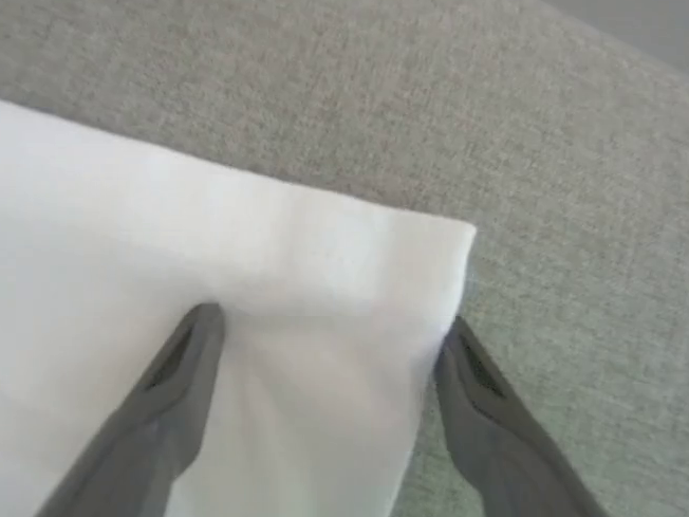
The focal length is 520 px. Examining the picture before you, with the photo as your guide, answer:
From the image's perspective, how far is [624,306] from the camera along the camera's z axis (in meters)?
0.117

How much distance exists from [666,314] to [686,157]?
0.040 m

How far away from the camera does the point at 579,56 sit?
5.18 inches

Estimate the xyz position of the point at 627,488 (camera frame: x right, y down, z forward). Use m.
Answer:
(0.059, 0.048, 0.111)

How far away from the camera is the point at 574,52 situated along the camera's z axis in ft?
0.432

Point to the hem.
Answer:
[431, 247]

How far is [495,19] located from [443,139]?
0.036 m

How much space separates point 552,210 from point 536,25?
1.86 inches

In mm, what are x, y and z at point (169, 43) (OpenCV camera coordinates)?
(-34, -42, 101)

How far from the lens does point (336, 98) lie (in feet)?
0.356

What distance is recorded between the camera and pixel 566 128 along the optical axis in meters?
0.125

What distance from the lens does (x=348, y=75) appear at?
11.1 centimetres

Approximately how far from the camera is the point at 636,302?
118 millimetres

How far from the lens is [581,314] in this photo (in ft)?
0.380

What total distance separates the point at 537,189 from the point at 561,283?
0.021 metres
